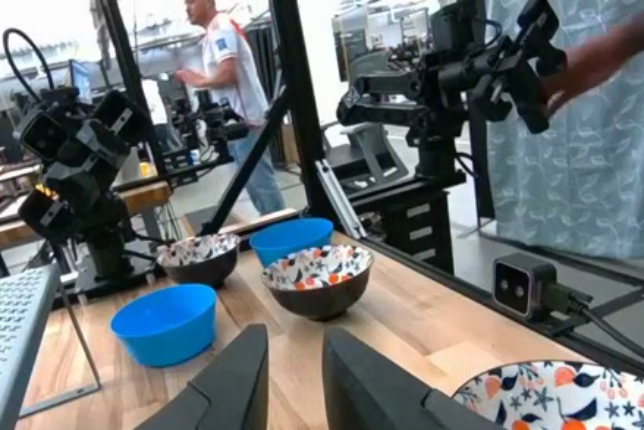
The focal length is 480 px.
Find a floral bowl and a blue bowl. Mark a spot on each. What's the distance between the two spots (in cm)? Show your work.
Floral bowl: pixel (307, 276), depth ≈ 62.3 cm
Blue bowl: pixel (166, 338), depth ≈ 51.0 cm
Difference across the image ≈ 17.4 cm
Depth difference = 62.3 - 51.0 = 11.3 cm
Total distance = sqrt(difference across the image^2 + depth difference^2) = sqrt(17.4^2 + 11.3^2) = 20.7 cm
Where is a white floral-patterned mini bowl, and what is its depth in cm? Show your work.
Location: (195, 261)
Opposite edges: (157, 261), (236, 261)
Apparent size = 236 - 157 = 79 px
Actual size ≈ 12.7 cm
Distance = focal length * actual size / apparent size = 480 * 12.7 / 79 = 77.2 cm
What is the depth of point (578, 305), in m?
0.443
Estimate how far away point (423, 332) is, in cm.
50.5
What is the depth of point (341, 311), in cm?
55.5
